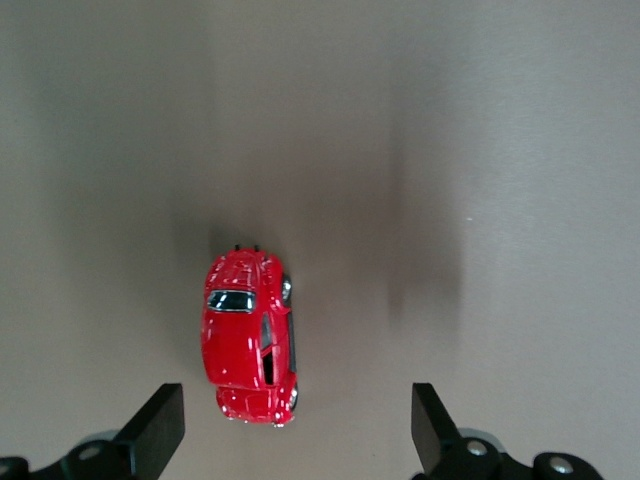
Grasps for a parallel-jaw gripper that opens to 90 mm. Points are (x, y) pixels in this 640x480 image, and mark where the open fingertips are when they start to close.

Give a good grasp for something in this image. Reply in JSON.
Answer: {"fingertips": [[196, 319], [317, 353]]}

